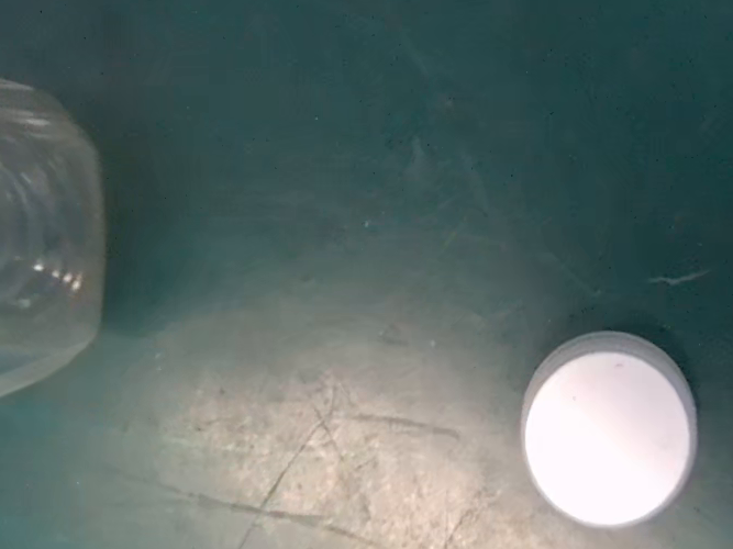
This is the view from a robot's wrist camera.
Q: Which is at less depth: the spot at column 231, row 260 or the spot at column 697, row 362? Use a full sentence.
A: Depth-wise, of the spot at column 231, row 260 and the spot at column 697, row 362, the nearer is the spot at column 697, row 362.
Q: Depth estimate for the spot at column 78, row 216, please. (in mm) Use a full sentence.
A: The depth of the spot at column 78, row 216 is 198 mm.
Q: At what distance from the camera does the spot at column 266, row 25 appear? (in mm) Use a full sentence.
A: The depth of the spot at column 266, row 25 is 185 mm.
